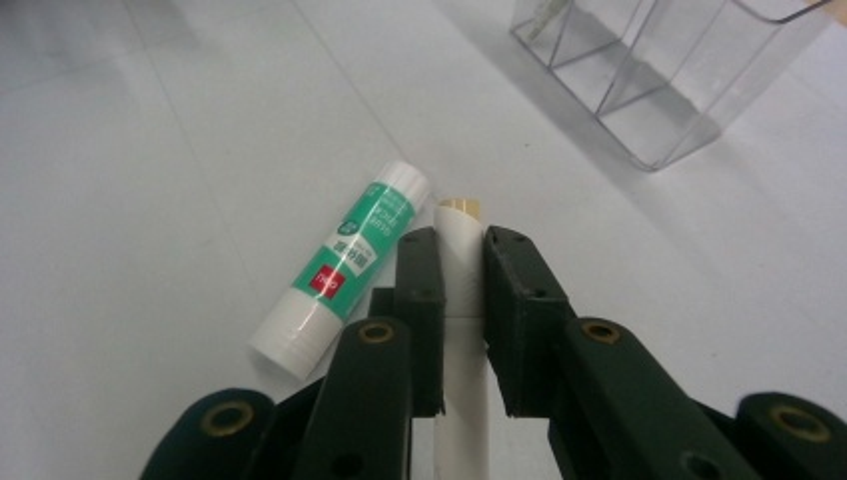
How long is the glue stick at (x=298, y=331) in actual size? 0.095 m
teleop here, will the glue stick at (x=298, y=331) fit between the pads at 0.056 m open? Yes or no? Yes
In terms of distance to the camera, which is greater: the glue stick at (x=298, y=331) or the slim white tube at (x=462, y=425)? The glue stick
